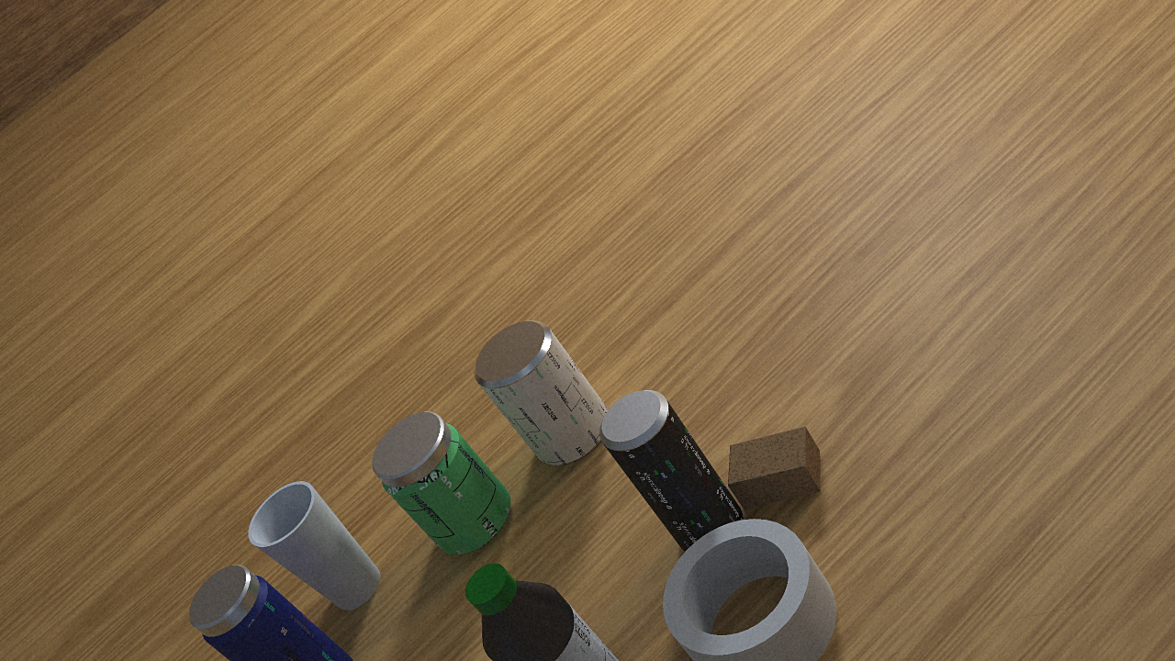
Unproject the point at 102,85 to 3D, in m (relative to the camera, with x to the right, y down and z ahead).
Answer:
(-1.071, -0.540, 2.710)

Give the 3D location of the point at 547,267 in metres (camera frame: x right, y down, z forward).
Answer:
(-0.042, -0.066, 1.282)

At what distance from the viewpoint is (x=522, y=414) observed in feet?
3.298

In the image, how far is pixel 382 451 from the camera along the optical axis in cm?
100.0

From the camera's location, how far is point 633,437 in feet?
2.693

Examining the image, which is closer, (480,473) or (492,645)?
(492,645)

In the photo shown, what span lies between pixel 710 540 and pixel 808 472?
91 mm

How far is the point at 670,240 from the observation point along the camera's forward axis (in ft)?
3.959

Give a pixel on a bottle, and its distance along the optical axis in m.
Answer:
[530, 621], 0.770 m

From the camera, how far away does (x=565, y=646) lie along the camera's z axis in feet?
2.564

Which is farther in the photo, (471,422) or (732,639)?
(471,422)

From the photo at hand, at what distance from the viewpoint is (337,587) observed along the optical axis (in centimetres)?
102.9

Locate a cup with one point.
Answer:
(314,545)

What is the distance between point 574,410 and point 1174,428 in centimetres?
45.0

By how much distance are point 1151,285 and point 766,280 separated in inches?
12.83

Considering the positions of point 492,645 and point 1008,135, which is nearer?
point 492,645

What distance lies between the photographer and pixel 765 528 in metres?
0.825

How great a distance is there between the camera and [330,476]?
1.209 meters

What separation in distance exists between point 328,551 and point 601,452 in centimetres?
24.0
